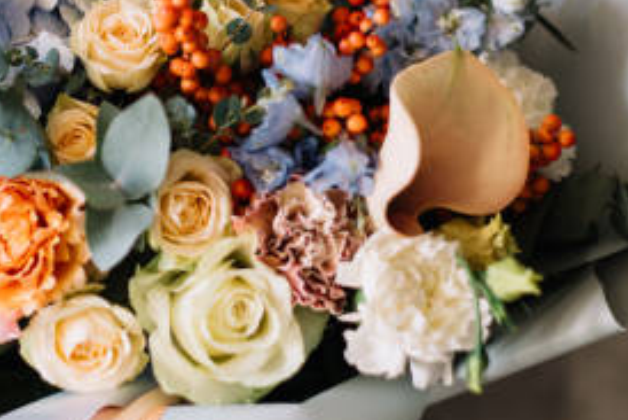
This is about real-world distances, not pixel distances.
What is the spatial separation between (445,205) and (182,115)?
0.48ft

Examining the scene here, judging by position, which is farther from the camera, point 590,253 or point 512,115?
point 590,253

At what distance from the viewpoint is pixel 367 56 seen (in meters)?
0.51

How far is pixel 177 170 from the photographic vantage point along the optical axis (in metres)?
0.48

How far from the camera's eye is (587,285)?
53 cm

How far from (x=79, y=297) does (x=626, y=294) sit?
311mm

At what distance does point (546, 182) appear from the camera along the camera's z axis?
0.53 metres

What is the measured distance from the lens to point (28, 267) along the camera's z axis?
0.46 metres

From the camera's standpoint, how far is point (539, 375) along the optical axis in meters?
1.26

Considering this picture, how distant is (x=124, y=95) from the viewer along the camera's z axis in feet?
1.69

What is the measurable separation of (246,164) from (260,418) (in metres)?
0.13

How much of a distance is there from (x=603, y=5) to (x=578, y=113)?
0.07 meters

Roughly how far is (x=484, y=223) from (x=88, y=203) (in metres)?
0.22

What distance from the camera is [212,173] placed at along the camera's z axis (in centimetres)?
48

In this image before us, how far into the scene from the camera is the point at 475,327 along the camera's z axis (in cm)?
47

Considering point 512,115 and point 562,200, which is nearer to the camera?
point 512,115

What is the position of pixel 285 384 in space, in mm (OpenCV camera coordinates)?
(-19, 105, 560)

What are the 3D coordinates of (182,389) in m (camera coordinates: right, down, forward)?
(-0.07, 0.10, 0.50)

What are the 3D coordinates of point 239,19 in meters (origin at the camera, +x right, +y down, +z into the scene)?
(-0.04, -0.10, 0.47)

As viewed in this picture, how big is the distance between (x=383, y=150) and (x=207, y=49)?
11 centimetres
